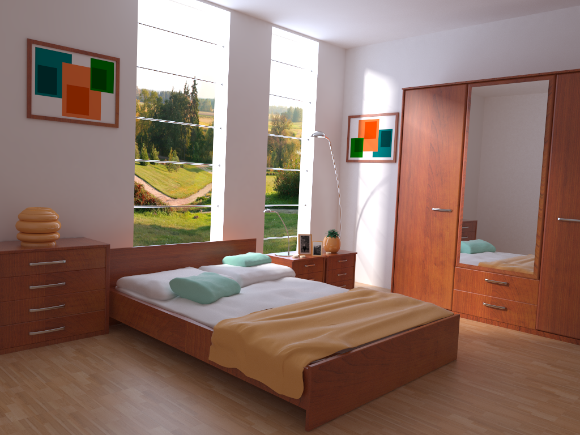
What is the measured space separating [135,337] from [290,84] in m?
4.80

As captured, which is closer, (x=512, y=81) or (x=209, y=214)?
(x=512, y=81)

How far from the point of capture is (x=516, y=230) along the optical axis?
3.94 m

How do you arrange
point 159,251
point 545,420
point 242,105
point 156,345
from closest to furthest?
point 545,420, point 156,345, point 159,251, point 242,105

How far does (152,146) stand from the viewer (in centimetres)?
629

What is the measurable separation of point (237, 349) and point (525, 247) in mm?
2530

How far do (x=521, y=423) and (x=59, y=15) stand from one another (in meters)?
3.72

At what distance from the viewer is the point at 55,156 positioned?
11.5 ft

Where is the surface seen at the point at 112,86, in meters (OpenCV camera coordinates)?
(-1.32, -0.98, 3.74)

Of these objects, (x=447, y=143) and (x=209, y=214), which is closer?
(x=447, y=143)

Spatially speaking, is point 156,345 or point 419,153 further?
point 419,153

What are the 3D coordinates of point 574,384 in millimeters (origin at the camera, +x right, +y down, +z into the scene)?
(1644, 966, 2908)

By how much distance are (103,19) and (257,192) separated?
2.01 metres

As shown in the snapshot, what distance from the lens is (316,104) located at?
5.37m

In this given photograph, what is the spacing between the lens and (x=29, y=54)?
3307 millimetres

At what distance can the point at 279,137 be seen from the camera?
7212 mm

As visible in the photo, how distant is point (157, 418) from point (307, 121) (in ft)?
12.5

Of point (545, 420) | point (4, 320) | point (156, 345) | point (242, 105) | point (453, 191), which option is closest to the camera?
point (545, 420)

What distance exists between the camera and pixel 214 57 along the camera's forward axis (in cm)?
667

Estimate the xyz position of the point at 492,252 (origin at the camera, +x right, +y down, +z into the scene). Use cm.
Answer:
(164, 29, 407)

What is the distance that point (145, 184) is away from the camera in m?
6.28

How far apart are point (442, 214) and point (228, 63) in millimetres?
2321

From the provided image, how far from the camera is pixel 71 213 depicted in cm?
360
